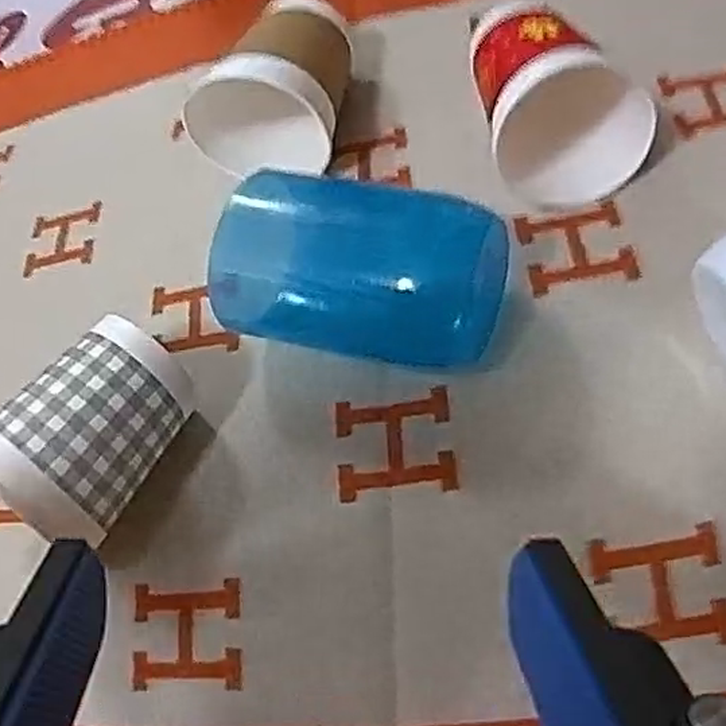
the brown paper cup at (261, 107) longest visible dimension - 95 millimeters
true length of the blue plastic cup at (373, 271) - 112 millimeters
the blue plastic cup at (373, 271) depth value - 296 millimeters
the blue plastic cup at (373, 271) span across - 65 millimeters
